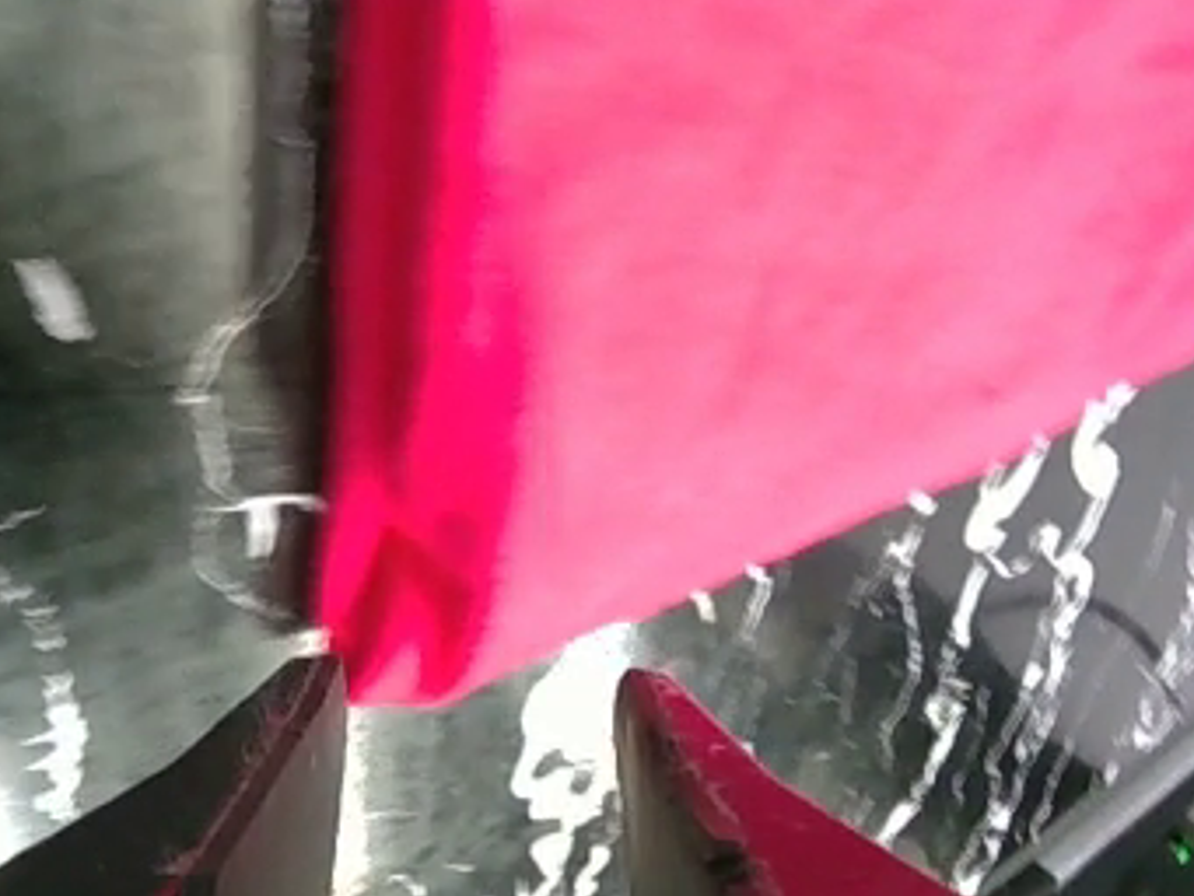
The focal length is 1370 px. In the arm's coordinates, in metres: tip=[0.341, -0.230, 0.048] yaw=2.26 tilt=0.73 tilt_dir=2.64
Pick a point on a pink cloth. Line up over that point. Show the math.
Pink cloth: at (835, 54)
Spot straight below the gripper: (292, 543)
Gap right in the image ≈ 0.065 m
Gap up in the image ≈ 0.055 m
Image right, in the arm's axes = (cos(yaw), sin(yaw)) = (cos(2.26), sin(2.26)) = (-0.636, 0.772)
Image up, in the arm's axes = (-sin(yaw), cos(yaw)) = (-0.772, -0.636)
Move = gap right × image right + gap up × image up = 0.065 × (-0.636, 0.772) + 0.055 × (-0.772, -0.636) = (-0.084, 0.015) m
Goal = tip + move = (0.341, -0.230) + (-0.084, 0.015) = (0.257, -0.215) m
Length of the move = √((-0.084)² + 0.015²) = 0.085 m
Lined up before the move (within 0.02 m)? 0.085 ≥ 0.02, so no
